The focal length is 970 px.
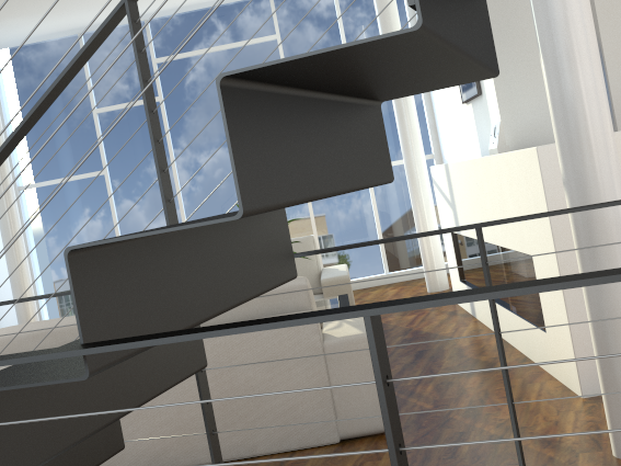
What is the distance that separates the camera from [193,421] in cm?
323

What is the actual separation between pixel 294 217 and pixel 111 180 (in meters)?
1.50

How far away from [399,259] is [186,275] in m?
6.25

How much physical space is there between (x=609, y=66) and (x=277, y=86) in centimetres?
409

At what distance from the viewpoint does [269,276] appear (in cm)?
192

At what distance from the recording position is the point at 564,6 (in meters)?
2.53

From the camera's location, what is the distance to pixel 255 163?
47.4 inches

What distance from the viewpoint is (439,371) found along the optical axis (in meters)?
4.11

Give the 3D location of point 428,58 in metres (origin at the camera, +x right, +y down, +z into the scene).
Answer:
(0.16, -0.24, 1.36)

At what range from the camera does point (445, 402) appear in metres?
3.55

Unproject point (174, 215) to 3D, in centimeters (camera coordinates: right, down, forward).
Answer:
(-30, -4, 214)

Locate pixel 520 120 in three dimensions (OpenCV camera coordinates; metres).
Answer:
(1.10, -0.60, 5.20)

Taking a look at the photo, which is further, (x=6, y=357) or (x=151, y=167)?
(x=151, y=167)

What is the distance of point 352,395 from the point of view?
323cm

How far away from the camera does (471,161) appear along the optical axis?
4519 millimetres

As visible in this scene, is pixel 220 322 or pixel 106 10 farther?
pixel 106 10

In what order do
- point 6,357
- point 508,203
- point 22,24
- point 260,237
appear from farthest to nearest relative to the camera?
point 22,24
point 508,203
point 260,237
point 6,357

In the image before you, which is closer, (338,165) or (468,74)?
(338,165)

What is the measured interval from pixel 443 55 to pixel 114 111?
659 cm

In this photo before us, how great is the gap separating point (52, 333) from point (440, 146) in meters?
4.79

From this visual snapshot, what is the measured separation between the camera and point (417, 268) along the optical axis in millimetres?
7723

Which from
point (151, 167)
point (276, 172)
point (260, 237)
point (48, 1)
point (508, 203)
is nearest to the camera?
point (276, 172)

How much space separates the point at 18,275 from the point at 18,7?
1.84 meters
